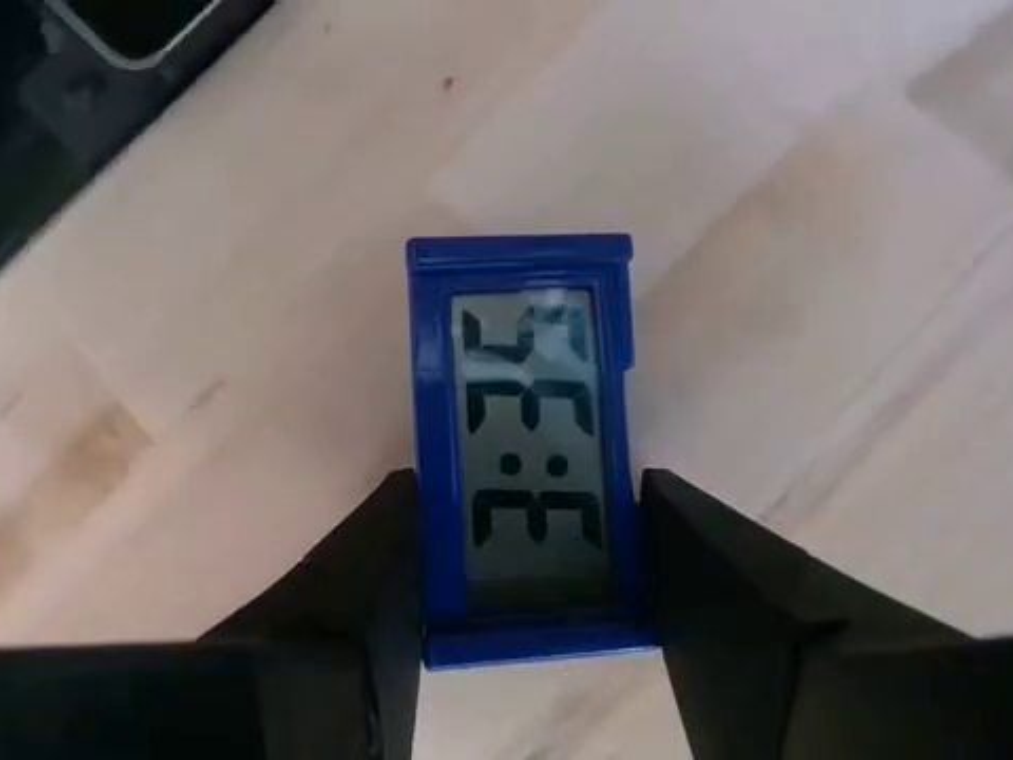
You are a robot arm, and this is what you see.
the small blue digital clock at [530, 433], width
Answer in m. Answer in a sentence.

The true width of the small blue digital clock at [530, 433] is 0.031 m.

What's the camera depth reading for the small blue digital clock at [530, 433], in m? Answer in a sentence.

The range from the camera to the small blue digital clock at [530, 433] is 0.101 m.

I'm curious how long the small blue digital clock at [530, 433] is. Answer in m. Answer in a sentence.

The longest measurement of the small blue digital clock at [530, 433] is around 0.060 m.

